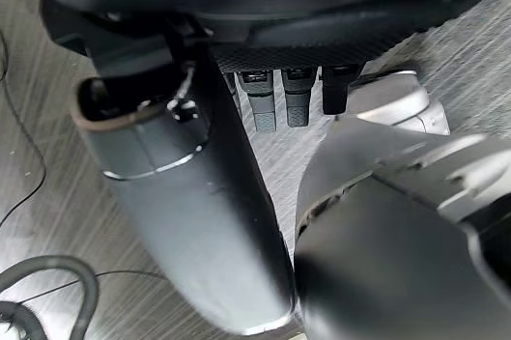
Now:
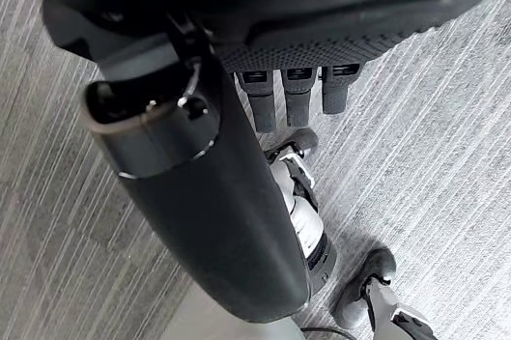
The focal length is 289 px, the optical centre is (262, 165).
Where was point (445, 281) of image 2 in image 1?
hidden
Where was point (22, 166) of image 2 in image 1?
hidden
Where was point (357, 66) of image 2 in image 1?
on the gripper
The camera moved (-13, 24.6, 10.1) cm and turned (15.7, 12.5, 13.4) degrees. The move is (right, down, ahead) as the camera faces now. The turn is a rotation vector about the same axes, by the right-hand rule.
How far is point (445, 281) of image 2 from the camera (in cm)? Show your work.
Same point in image 1: hidden, so can't triangulate
Estimated depth ≈ 59.7 cm
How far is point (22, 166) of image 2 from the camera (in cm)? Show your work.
Same point in image 1: hidden, so can't triangulate
Estimated depth ≈ 68.9 cm
